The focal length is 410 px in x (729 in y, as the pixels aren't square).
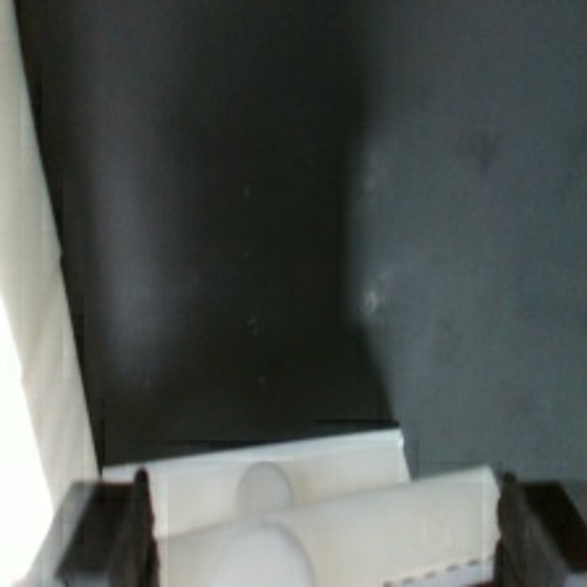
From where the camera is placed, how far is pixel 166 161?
0.12 meters

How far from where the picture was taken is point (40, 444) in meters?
0.10

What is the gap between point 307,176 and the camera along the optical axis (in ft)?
0.40

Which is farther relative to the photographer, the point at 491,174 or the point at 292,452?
the point at 292,452

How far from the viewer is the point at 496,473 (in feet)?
0.60

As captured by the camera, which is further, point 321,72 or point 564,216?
point 564,216

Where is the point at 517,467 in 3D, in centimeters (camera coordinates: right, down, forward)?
(9.7, 4.5, 18.4)

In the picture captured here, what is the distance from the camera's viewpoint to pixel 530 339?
0.520 ft

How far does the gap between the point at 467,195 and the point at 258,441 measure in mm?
88

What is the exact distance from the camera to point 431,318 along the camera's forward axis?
14.8cm

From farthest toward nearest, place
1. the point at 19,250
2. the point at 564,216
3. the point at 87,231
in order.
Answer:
the point at 564,216, the point at 87,231, the point at 19,250

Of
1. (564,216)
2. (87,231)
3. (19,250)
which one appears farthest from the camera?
(564,216)

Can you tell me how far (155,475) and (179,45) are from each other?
0.09m

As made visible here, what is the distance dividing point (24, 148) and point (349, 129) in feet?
0.28

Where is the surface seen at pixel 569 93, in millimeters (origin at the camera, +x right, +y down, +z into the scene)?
(83, -34, 127)

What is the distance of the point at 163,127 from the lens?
0.368 ft

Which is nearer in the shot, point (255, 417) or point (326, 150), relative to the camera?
point (326, 150)

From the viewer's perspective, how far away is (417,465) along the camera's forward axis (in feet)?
0.57

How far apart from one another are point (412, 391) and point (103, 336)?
11.0 cm

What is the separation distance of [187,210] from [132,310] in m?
0.03

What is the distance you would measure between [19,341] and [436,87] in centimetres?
11.4

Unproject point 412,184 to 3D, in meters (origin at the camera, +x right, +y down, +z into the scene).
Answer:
(0.036, -0.018, 0.129)

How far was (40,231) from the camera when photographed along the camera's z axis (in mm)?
108
